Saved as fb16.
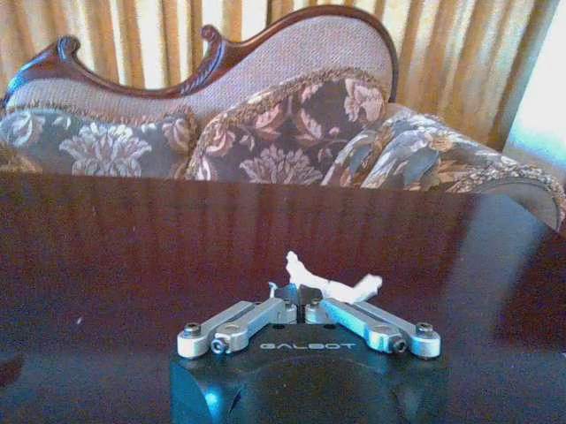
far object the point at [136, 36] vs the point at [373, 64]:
the point at [136, 36]
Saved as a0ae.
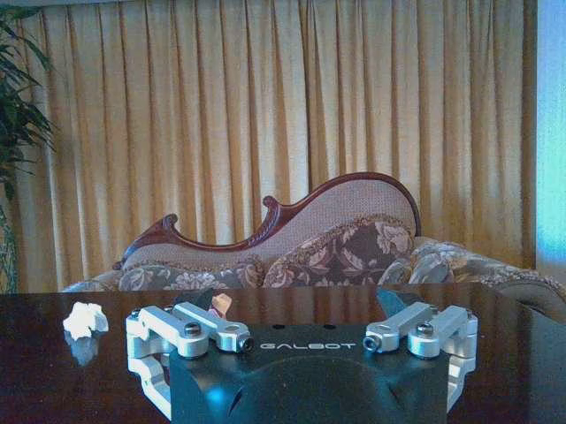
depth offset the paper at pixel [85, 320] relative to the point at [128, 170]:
-6.4 feet
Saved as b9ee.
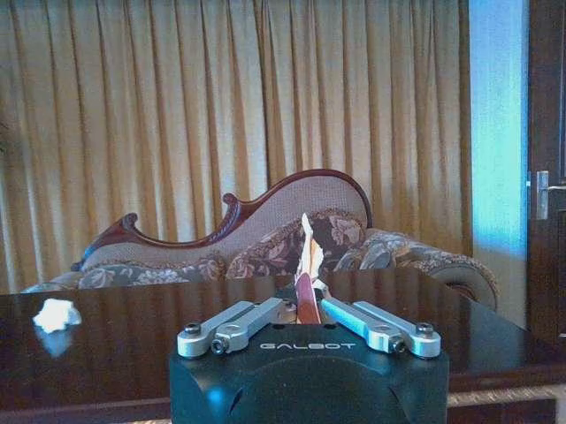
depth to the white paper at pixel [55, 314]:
1.9 feet
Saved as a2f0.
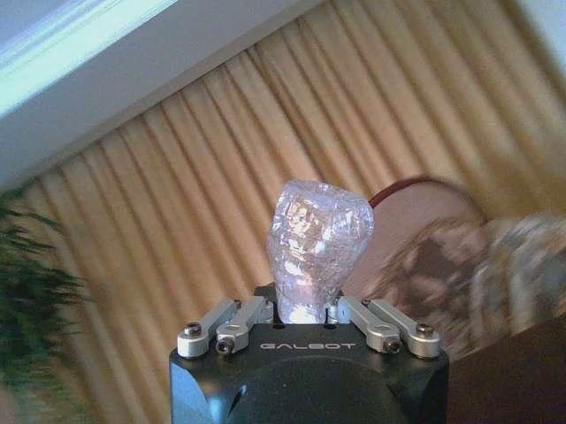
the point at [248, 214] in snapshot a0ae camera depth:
8.1 feet
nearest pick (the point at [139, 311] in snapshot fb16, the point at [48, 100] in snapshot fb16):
the point at [139, 311] in snapshot fb16
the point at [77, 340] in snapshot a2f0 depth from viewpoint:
6.1 feet
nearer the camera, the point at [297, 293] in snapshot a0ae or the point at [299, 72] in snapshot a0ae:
the point at [297, 293] in snapshot a0ae
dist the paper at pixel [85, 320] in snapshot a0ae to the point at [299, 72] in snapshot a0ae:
7.2 feet
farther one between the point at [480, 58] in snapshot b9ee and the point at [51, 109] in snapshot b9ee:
the point at [51, 109] in snapshot b9ee
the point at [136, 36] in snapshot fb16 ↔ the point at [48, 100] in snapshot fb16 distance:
2.4 feet
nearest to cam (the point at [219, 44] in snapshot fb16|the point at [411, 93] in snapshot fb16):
the point at [219, 44] in snapshot fb16
